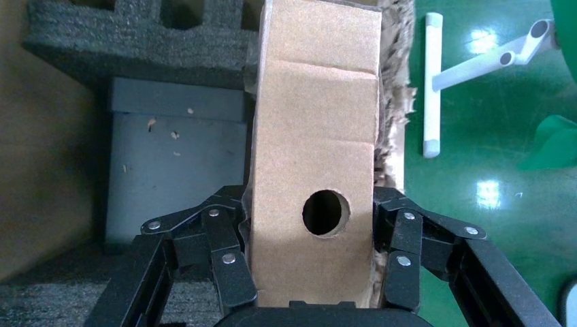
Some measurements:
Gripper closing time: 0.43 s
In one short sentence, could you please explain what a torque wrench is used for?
A torque wrench is used to tighten bolts or nuts to a set torque.

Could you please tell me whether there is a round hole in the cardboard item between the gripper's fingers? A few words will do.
Yes, there is.

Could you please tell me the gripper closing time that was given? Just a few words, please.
0.43 s

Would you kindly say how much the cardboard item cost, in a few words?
Can't tell from the photo.

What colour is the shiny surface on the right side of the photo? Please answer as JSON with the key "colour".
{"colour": "green"}

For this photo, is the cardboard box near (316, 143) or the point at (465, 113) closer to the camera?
cardboard box near (316, 143)

